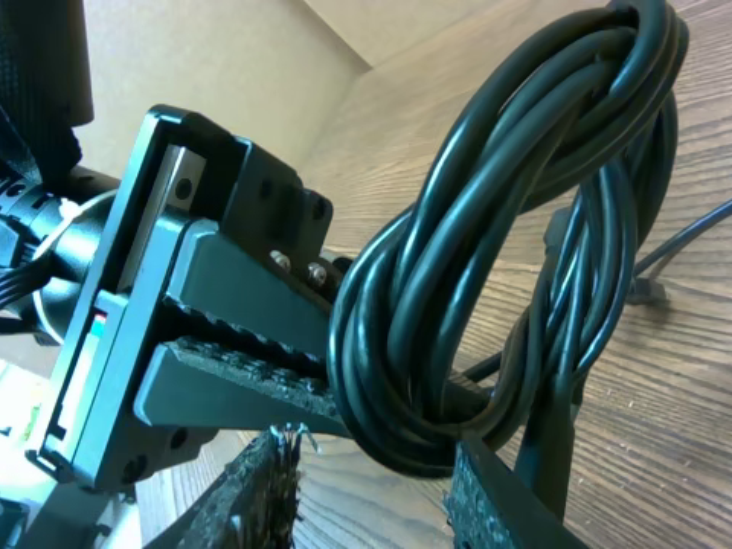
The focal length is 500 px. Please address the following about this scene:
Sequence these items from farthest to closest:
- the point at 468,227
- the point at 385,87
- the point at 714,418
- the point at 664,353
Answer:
the point at 385,87 > the point at 664,353 > the point at 714,418 > the point at 468,227

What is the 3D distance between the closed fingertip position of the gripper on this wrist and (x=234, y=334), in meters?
0.048

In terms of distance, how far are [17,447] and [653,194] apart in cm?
385.5

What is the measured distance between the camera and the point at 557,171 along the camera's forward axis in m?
0.097

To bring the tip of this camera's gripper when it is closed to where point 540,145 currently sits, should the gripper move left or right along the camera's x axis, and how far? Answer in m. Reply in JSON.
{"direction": "right", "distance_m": 0.029}

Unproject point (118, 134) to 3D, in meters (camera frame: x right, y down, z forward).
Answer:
(-0.404, -0.229, 0.816)

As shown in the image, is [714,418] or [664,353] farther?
[664,353]

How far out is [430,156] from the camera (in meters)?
0.535

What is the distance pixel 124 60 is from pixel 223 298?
2.782 ft

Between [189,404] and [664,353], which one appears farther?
[664,353]

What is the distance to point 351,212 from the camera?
63.0 centimetres

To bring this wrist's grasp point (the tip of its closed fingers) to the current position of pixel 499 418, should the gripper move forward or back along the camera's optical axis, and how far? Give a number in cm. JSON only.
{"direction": "forward", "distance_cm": 2.2}

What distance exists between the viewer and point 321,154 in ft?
2.929

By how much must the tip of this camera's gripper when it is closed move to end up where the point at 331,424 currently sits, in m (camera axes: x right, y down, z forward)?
(-0.010, -0.001, 0.016)

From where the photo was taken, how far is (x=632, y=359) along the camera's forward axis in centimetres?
24.0

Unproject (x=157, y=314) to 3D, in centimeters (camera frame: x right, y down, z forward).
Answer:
(-4.8, 0.9, 11.6)

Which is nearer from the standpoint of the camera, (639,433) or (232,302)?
(232,302)

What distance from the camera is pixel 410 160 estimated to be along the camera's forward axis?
1.864 feet

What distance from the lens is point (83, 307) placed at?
124mm

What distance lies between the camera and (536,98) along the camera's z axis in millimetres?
90

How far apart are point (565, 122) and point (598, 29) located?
0.023 meters

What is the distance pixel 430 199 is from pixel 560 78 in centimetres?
3.3

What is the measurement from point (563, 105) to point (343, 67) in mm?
950

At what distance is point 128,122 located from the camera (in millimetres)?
820

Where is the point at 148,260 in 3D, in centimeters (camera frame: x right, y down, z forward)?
(-5.1, -0.3, 11.7)

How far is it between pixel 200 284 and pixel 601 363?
0.704 ft

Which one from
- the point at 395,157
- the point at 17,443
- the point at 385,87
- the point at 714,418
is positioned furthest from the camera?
the point at 17,443
